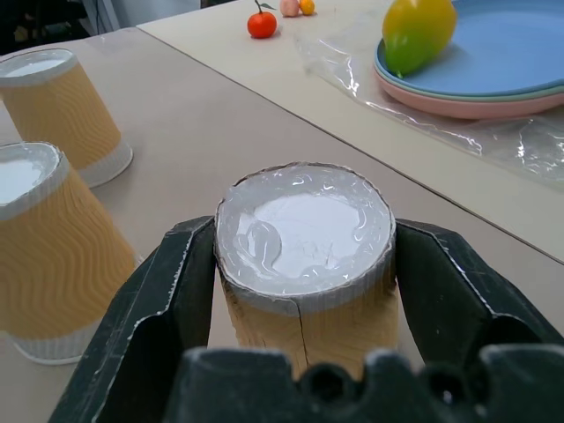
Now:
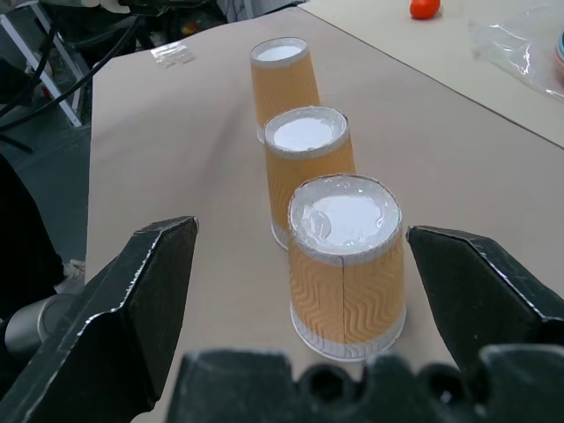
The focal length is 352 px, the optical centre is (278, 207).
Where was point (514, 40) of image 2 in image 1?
[336, 54]
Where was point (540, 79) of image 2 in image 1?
[363, 93]
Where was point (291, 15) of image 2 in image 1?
[125, 35]
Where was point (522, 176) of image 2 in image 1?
hidden
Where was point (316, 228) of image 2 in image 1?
moved
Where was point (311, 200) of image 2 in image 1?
moved
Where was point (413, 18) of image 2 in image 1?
[252, 37]
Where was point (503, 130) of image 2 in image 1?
[328, 148]
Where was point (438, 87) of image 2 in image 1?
[266, 105]
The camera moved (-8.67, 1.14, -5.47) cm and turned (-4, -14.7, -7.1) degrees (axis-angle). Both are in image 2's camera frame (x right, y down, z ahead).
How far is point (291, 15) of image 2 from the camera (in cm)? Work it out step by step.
Same point in image 1: (125, 35)
Lens distortion: small
With the camera's turn undone = (125, 35) rotated by (4, 14.7, 7.1) degrees = (242, 4)
Parallax in x = 242 - 291 = -49 px
Pixels from centre = 242 - 278 = -36 px
Depth = (focal length · move right - pixels from centre · move ahead) / parallax = (352 · (-8.67) - (-36) · (-5.47)) / (-49) = (-3051.84 - 196.92) / (-49) = -3248.76 / (-49) = 66.3 cm
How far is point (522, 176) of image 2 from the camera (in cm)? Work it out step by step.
Same point in image 1: hidden, so can't triangulate
Depth ≈ 27.3 cm
